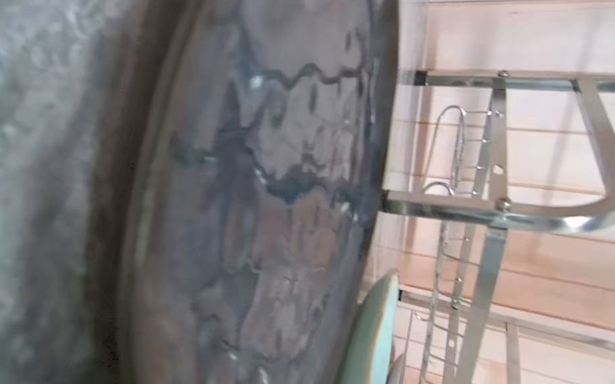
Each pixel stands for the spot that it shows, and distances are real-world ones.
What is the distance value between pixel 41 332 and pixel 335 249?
0.373 ft

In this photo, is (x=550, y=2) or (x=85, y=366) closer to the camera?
(x=85, y=366)

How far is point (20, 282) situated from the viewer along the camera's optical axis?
0.178 ft

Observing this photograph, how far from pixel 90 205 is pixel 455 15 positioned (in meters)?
0.572

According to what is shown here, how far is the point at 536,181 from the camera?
660 mm

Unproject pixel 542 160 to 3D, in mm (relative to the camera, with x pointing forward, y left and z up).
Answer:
(642, -283, 39)

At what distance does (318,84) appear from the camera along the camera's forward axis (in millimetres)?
123

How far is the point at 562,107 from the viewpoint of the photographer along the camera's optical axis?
602mm

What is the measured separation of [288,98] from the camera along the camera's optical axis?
0.108 metres

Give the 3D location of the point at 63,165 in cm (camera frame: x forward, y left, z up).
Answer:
(5.9, 3.5, 0.4)

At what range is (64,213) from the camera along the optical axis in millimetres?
60

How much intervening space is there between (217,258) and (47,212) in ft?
0.131

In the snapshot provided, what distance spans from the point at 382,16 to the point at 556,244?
2.087ft

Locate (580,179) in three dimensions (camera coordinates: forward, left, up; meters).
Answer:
(0.645, -0.325, 0.016)

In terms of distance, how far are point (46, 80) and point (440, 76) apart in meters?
0.562

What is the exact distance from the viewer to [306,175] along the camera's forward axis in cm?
12.9

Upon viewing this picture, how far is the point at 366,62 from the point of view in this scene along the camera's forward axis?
0.154 meters

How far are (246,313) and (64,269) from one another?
5.3cm

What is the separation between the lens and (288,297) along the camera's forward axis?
0.430 ft
